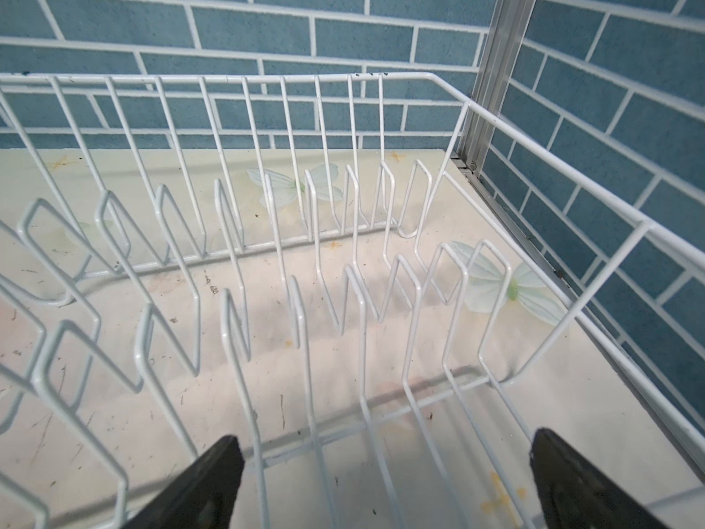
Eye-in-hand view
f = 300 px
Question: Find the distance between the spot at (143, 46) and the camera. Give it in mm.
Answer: 355

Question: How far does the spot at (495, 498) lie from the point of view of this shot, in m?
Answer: 0.141

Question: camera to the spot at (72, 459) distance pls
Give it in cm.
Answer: 15.8

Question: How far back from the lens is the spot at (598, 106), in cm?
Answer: 27.2

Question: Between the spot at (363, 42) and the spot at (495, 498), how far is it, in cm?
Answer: 43.9

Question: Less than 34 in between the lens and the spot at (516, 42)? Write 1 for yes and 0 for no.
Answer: 1

